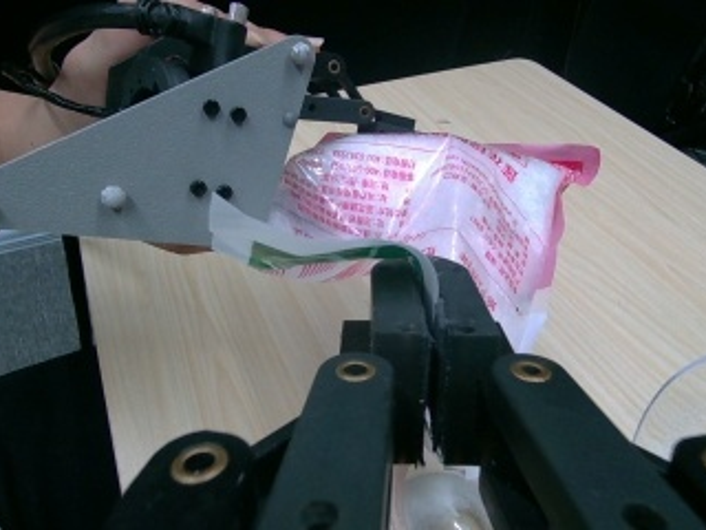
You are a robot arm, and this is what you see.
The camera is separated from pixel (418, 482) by 264mm.
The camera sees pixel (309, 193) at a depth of 189mm.
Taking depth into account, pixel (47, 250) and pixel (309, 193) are 1280mm apart.
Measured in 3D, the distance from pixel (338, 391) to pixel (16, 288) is 1330mm.
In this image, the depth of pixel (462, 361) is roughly 78mm.
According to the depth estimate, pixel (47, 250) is 1227mm from the camera.
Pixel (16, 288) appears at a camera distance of 1143mm.
